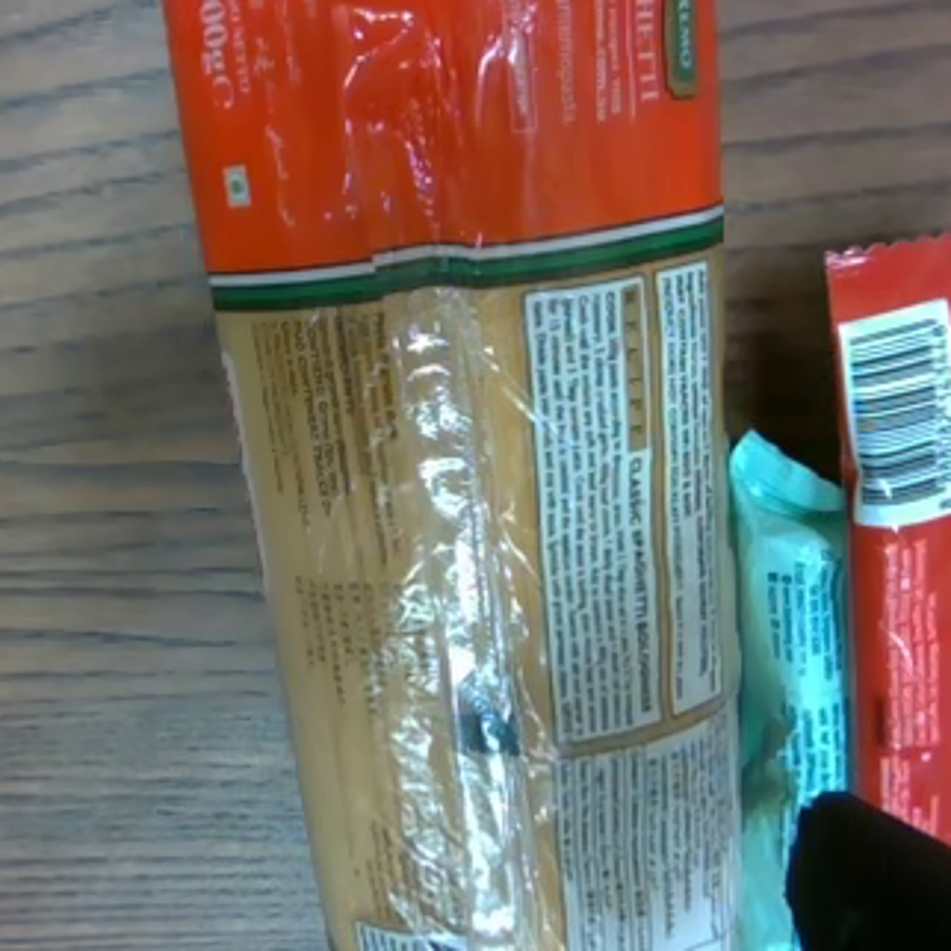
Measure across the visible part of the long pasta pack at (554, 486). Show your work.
Real size ≈ 7.6 cm
Edges: (252, 494), (722, 483)
Size in the image = √((722 − 252)² + (494 − 483)²) = 470 px
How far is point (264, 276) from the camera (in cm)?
14.2
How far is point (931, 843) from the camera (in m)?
0.078
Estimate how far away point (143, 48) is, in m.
0.159
